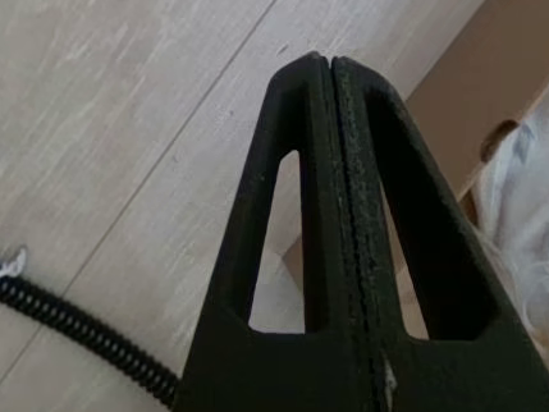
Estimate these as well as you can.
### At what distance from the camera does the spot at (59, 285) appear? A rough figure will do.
about 57cm

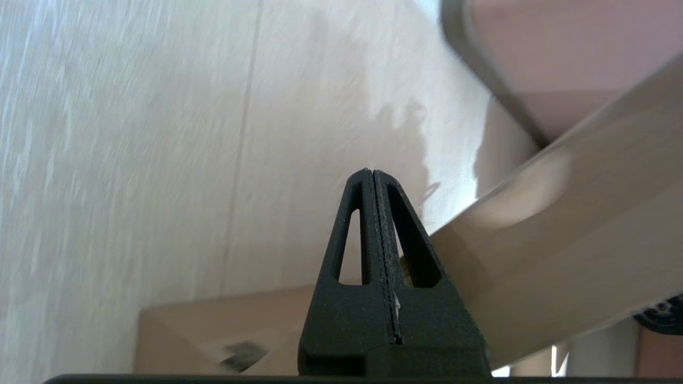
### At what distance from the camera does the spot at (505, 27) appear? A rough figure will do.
about 50cm

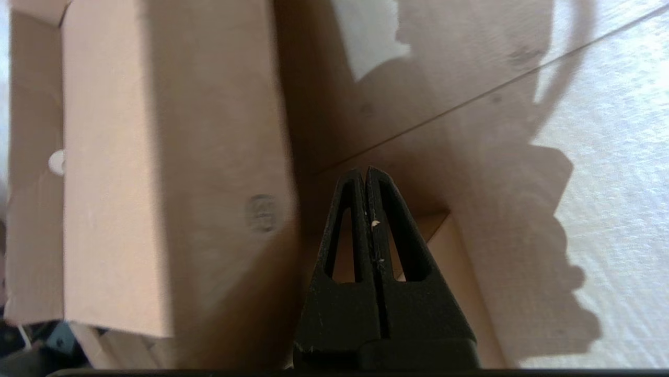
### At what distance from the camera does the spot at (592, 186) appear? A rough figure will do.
about 15cm

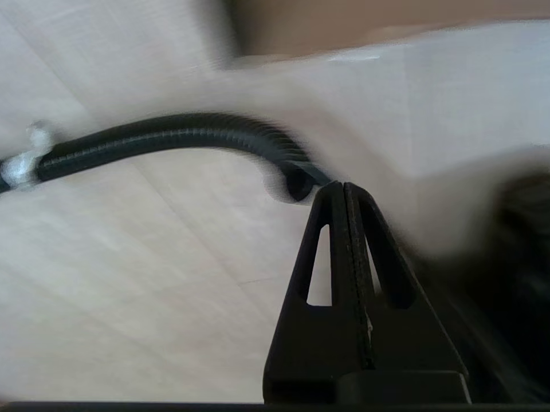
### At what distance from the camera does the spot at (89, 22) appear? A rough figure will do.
about 23cm

